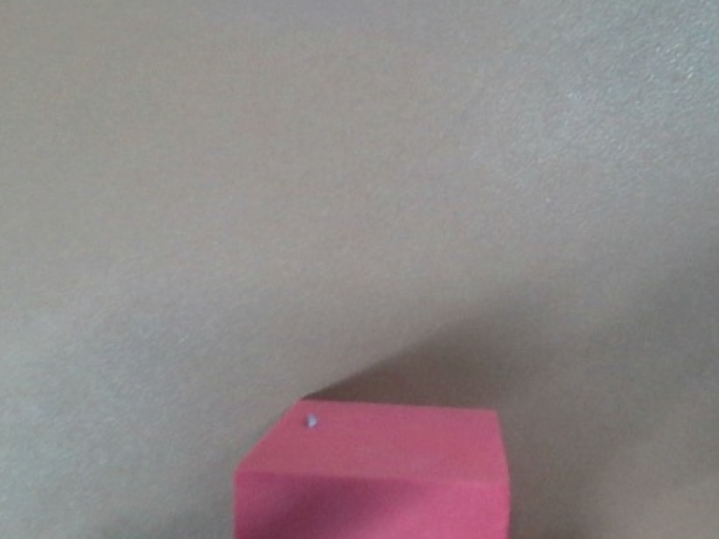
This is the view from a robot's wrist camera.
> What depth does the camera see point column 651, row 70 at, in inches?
7.1 in.
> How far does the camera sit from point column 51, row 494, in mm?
212 mm.
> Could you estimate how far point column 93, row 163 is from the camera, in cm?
20.3 cm.
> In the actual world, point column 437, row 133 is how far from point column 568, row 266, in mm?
52 mm.
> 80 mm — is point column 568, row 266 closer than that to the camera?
No.
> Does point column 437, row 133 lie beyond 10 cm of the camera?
Yes.
